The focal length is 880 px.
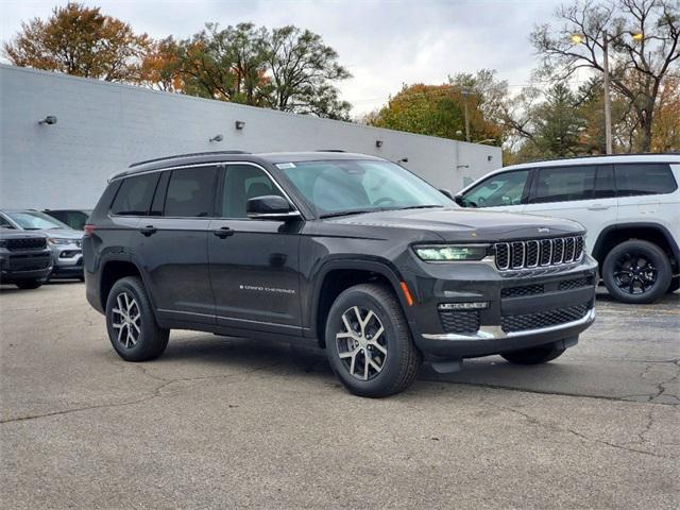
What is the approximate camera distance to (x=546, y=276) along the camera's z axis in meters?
6.04

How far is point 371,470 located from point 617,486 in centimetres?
120

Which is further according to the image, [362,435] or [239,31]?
[239,31]

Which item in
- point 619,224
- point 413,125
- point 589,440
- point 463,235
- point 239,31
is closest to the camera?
point 589,440

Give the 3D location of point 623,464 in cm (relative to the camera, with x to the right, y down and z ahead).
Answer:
(143, 106, 443)

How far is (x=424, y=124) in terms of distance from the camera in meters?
79.6

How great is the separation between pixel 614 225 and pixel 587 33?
38.9m

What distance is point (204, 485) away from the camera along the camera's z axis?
436 cm

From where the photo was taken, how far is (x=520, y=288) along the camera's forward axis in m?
5.87

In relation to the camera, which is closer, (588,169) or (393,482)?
(393,482)

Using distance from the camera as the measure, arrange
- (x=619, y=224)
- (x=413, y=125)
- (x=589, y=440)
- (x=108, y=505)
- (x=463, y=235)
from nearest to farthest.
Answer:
(x=108, y=505) < (x=589, y=440) < (x=463, y=235) < (x=619, y=224) < (x=413, y=125)

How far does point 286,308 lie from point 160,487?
2.46 meters

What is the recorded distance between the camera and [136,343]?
8.06 m

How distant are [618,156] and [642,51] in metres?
39.8

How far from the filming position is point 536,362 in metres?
7.12

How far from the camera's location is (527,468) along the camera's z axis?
4.43 m

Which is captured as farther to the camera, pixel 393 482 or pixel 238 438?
pixel 238 438

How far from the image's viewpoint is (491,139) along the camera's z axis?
258ft

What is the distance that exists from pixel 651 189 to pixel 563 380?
209 inches

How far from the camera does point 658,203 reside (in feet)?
35.6

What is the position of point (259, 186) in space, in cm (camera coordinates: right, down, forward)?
(-65, -55, 710)

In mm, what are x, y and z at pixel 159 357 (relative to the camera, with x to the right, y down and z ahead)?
(-1700, 968, 8281)

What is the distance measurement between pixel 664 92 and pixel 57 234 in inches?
1851
